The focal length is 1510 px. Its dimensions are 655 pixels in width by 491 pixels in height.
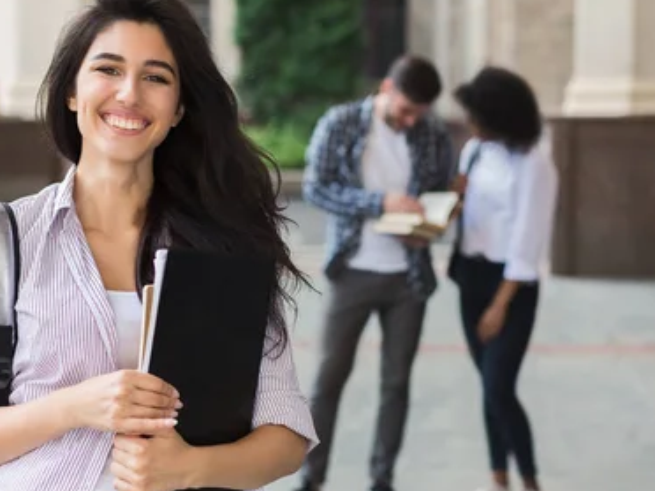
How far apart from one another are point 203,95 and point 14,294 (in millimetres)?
470

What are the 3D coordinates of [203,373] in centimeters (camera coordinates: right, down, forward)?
(-19, 20, 234)

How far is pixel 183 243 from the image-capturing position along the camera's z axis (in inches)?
101

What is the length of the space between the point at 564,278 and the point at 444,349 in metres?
4.36

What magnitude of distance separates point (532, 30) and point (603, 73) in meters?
6.63

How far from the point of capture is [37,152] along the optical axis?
1160 cm

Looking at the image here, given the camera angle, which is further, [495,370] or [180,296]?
[495,370]

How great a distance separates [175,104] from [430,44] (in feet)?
98.5

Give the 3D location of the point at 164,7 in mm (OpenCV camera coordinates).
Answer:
(-270, -394, 2497)

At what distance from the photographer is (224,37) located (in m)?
31.5

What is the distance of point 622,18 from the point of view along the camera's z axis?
15068 mm

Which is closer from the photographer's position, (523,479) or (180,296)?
(180,296)

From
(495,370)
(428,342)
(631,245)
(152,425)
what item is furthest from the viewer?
(631,245)

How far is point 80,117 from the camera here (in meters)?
2.55

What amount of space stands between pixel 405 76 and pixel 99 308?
3.88 metres

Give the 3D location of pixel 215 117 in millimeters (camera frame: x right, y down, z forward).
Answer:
(-194, -223, 2621)

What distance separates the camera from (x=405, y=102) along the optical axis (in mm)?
6277

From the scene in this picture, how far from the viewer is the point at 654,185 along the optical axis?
14.8 meters

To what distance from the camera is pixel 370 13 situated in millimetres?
32471

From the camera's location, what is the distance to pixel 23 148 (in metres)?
11.2

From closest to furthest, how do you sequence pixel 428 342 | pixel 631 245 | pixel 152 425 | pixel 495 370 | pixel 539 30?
pixel 152 425 → pixel 495 370 → pixel 428 342 → pixel 631 245 → pixel 539 30

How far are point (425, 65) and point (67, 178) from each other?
12.5 ft

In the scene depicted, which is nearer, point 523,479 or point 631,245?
point 523,479
